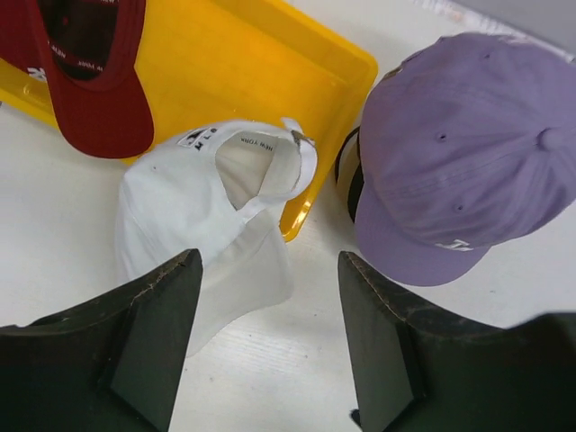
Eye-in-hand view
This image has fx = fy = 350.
In a mirrored copy of the camera image, which side of the white hat at column 199, row 193 would the red cap at column 86, row 40 appear on: left or right?
[A] right
[B] left
A
For someone opposite the camera, to bring the red cap at column 86, row 40 closer to the white hat at column 199, row 193, should I say move it to your right or left?
[A] right
[B] left
B
